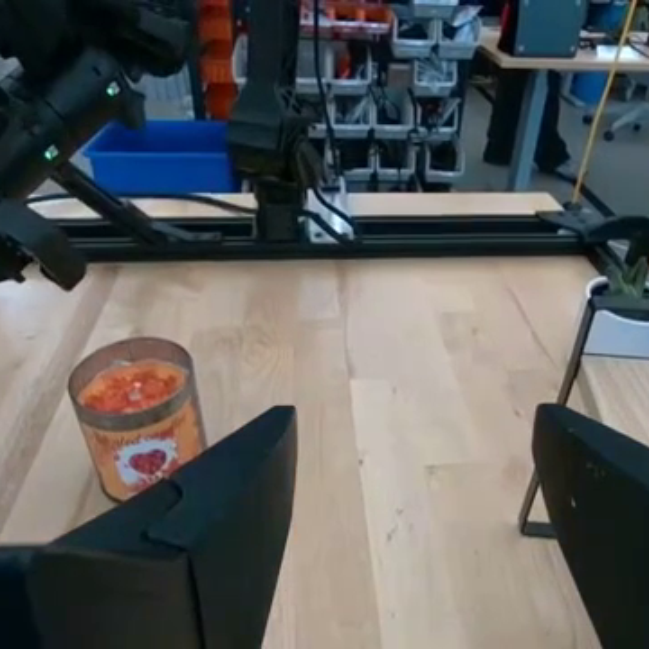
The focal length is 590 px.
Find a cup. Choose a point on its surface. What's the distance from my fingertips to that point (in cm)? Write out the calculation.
Where the fingertips would meet: pixel (414, 426), depth ≈ 10.9 cm
Cup: pixel (132, 390), depth ≈ 37.6 cm
Ahead = object depth − fingertip depth = 37.6 − 10.9 = 26.7 cm
Right of the fingertips ≈ -15.6 cm
Down from the fingertips ≈ 2.2 cm
Distance = √(ahead² + right² + down²) = √(26.7² + (-15.6)² + 2.2²) = 31.0 cm
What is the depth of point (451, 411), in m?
0.474
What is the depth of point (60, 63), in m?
0.349
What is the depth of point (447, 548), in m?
0.371
